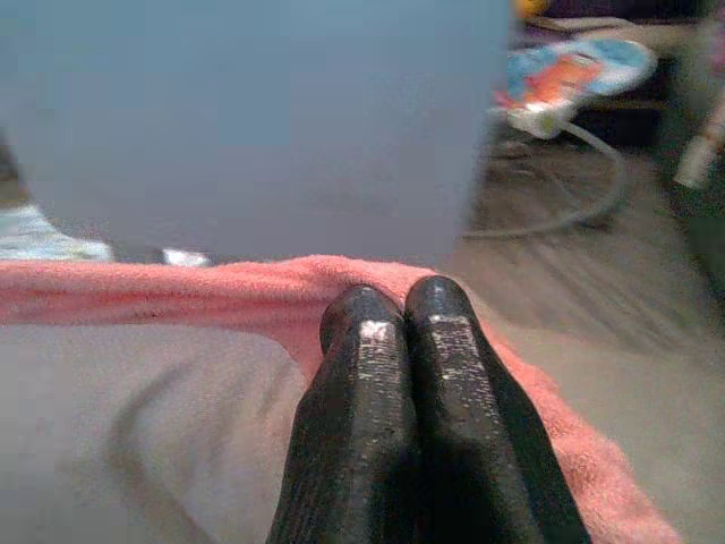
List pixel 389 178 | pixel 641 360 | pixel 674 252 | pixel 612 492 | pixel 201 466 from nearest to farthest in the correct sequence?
pixel 612 492, pixel 201 466, pixel 389 178, pixel 641 360, pixel 674 252

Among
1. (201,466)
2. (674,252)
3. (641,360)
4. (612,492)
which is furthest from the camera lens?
(674,252)

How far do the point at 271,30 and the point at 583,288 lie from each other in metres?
0.883

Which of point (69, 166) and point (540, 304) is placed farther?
point (540, 304)

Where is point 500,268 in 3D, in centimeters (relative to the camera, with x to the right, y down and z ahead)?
(29.8, -0.4, 101.5)

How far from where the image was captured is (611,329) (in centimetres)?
86.3

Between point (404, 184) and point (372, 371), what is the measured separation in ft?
0.694

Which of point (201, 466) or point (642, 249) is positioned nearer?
point (201, 466)

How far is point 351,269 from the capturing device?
97mm

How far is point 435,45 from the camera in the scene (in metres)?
0.222

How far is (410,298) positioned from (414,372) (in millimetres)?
20

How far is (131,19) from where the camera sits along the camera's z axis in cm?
26.2

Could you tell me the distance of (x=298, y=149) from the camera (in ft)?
0.890

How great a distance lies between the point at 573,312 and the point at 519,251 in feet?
0.688

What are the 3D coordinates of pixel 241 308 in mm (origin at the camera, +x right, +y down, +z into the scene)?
(-29, 9, 108)

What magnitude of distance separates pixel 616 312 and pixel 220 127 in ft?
2.826

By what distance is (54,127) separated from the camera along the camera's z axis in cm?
31.3

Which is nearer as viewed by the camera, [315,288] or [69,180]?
[315,288]

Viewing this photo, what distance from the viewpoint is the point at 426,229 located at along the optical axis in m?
0.273

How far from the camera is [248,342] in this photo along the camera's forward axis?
126 millimetres

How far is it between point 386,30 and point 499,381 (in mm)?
210

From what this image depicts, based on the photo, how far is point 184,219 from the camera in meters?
0.321

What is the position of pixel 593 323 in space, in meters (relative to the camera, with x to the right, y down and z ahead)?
(0.434, 0.102, 0.875)
